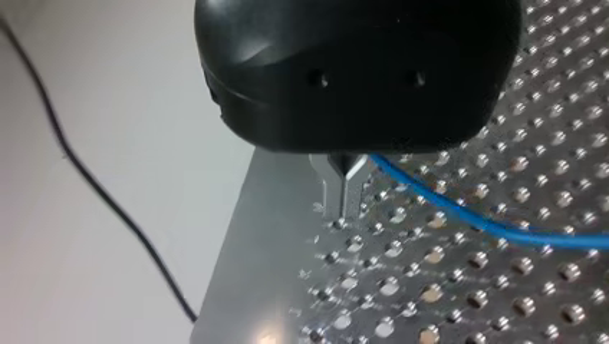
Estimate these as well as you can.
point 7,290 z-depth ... 10.0 in
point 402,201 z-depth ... 9.4 in
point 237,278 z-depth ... 9.0 in
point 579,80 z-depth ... 10.3 in
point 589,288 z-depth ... 7.8 in
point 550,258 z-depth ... 8.2 in
